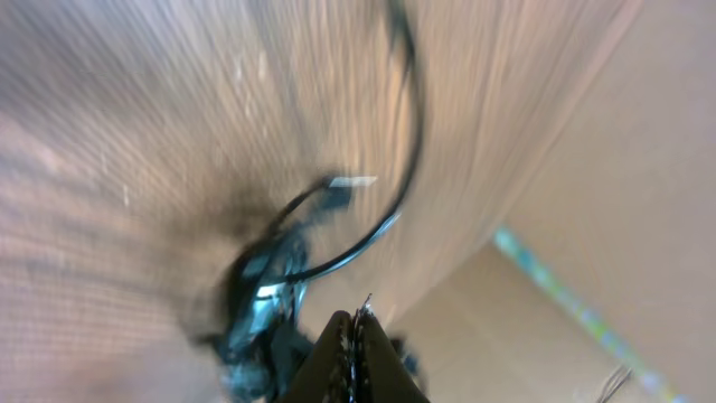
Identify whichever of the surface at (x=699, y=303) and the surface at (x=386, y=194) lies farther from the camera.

surface at (x=699, y=303)

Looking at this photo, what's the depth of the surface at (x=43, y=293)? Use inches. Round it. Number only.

6

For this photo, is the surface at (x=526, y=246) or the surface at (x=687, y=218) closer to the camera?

surface at (x=687, y=218)

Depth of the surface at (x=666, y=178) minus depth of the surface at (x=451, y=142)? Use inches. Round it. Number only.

7

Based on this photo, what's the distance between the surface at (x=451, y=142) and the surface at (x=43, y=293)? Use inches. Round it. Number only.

12

